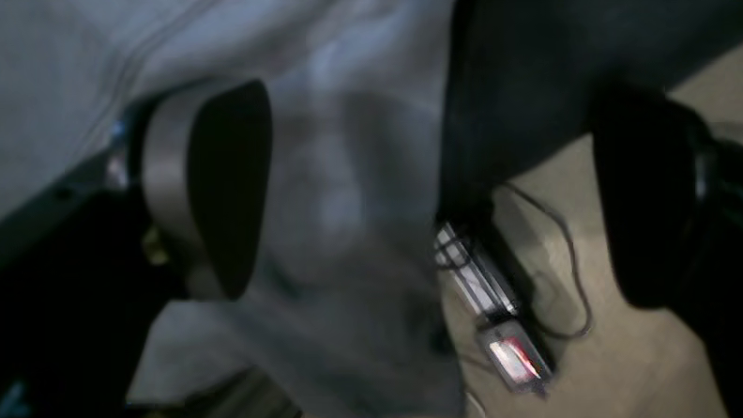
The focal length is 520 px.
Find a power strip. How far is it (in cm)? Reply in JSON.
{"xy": [505, 332], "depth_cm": 88.0}
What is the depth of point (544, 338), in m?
0.925
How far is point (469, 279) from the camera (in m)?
0.905
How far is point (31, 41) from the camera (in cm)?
20.7
